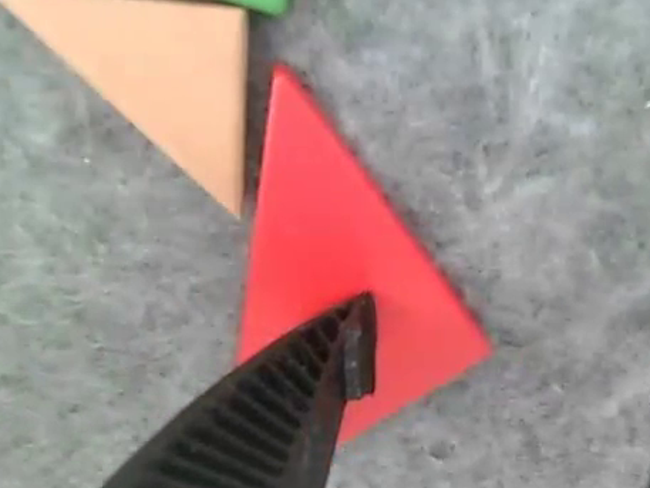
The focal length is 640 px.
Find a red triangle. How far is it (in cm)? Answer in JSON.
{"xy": [325, 245], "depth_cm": 11.5}
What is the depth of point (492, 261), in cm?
12.4
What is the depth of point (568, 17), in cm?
10.6
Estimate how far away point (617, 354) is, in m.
0.137
